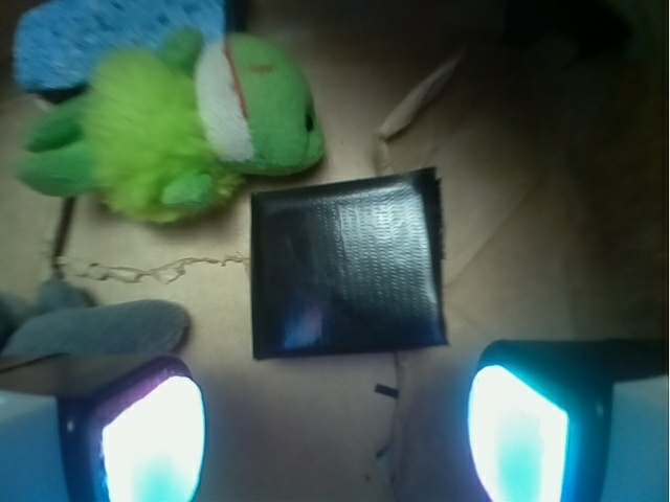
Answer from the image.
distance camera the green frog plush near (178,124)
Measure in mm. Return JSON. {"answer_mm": 81}
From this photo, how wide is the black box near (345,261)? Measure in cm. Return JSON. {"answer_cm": 4.5}
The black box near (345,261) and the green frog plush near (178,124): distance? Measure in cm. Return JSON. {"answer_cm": 5.2}
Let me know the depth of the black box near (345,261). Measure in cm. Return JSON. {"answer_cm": 8.0}
